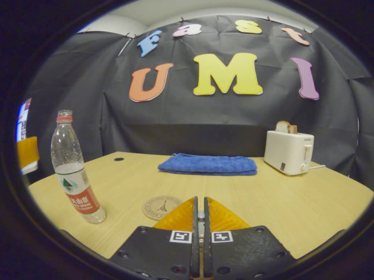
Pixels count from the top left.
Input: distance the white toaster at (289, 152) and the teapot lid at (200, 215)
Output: 399 millimetres
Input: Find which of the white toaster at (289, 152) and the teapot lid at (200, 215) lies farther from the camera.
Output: the white toaster
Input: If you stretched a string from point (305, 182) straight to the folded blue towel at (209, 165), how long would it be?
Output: 360 millimetres
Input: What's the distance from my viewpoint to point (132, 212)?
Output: 198 millimetres
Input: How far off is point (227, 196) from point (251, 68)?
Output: 664 millimetres
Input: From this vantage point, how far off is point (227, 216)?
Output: 90 millimetres
